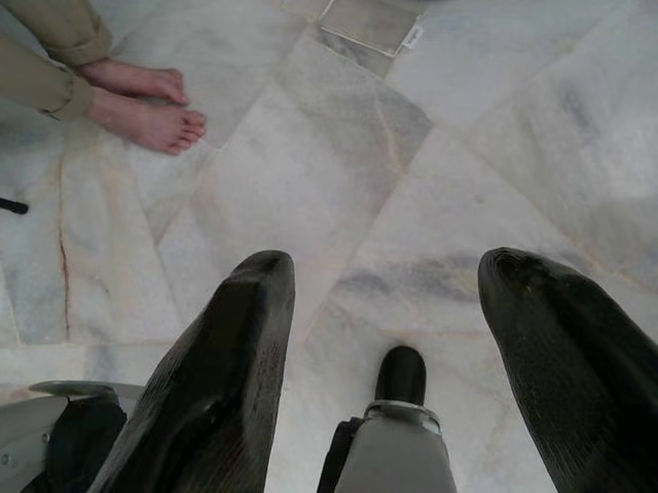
Operator: what's the real distance the spot at (560, 69) to the spot at (595, 95)
Robot: About 7.3 cm, straight-line.
Operator: Please compare the spot at (560, 69) and the spot at (44, 210) and say which is nearer to the camera.
Robot: The spot at (560, 69) is closest.
Operator: How far apart are the spot at (44, 210) and the spot at (85, 227) in real space, point to point?
Robot: That's roughly 11.3 cm.
Operator: Camera-wise, the spot at (85, 227) or the spot at (539, 411), which is closer?
Robot: The spot at (539, 411) is closer to the camera.
Operator: distance the spot at (400, 329) and the spot at (418, 267)
Robot: I'd say 10.4 cm.
Operator: Looking at this photo, what's the depth of the spot at (418, 267)?
Robot: 68.2 cm from the camera.
Operator: How far back from the lens is the spot at (595, 95)?
Robot: Roughly 69.6 cm from the viewpoint.
